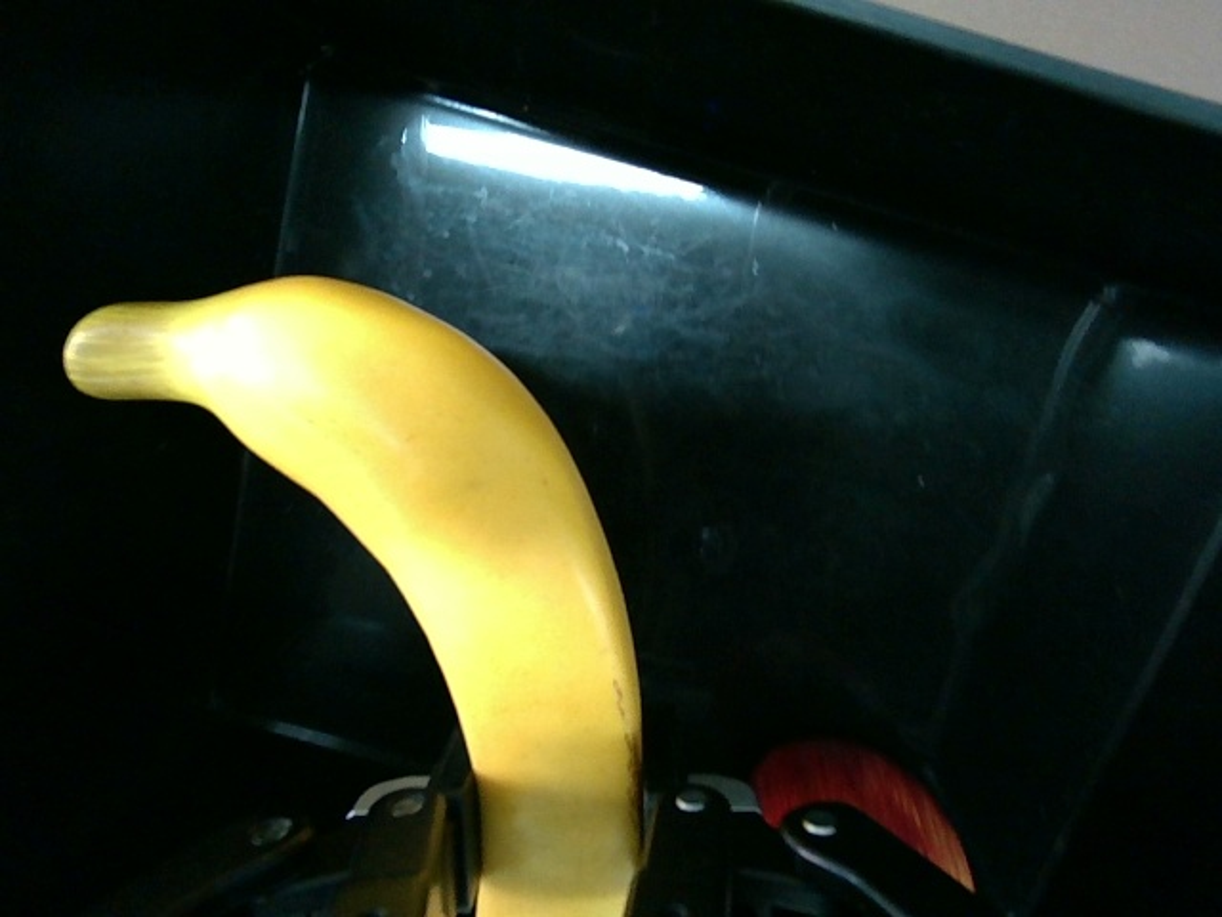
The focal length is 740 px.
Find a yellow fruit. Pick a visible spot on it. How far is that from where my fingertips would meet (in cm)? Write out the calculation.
Where the fingertips would meet: pixel (570, 746), depth ≈ 16.4 cm
Yellow fruit: pixel (358, 392), depth ≈ 10.8 cm
Forward = object depth - fingertip depth = 10.8 - 16.4 = -5.6 cm
Right of the fingertips ≈ -2.7 cm
Down from the fingertips ≈ -7.3 cm
Distance = √(forward² + right² + down²) = √((-5.6)² + (-2.7)² + (-7.3)²) = 9.6 cm
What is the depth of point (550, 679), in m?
0.118
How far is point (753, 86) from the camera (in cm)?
15.0
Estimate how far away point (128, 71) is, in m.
0.158
